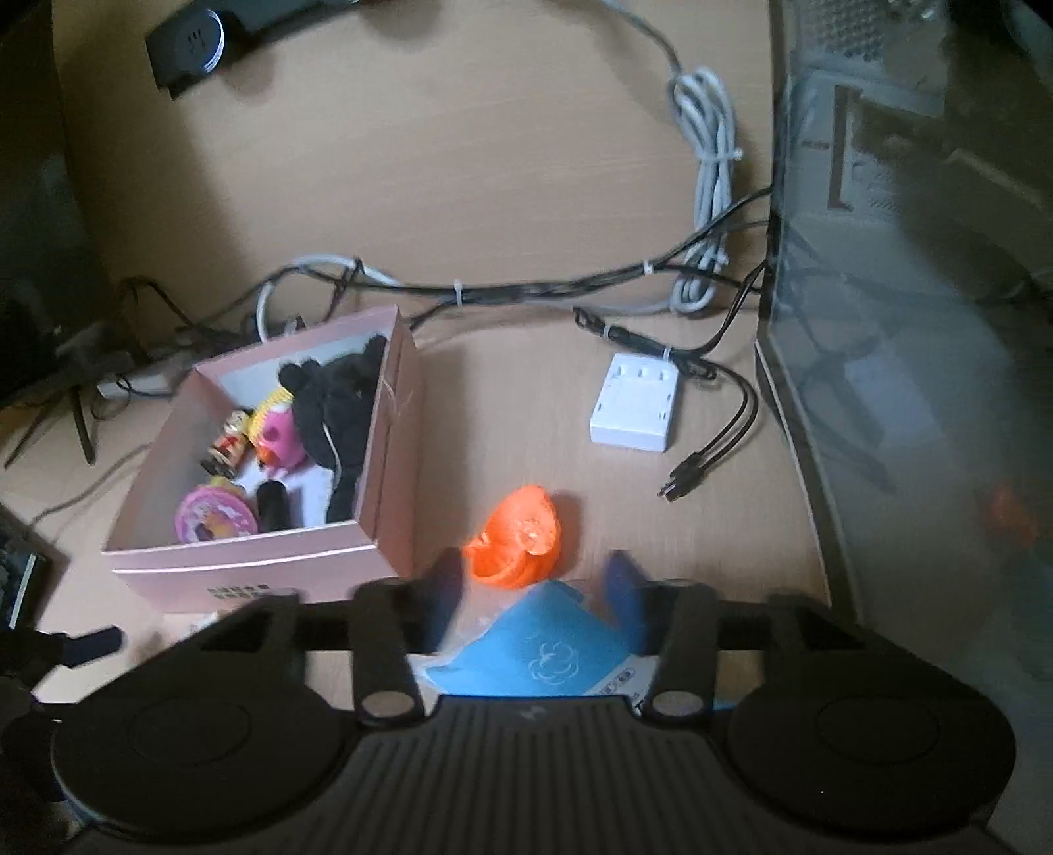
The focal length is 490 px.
For the orange duck versus the white charger in the camera frame, the vertical direction is down.
Pushing the white charger to the blue packet moves it, in depth from the camera, closer
the on-screen vertical direction for getting the blue packet to the white charger is up
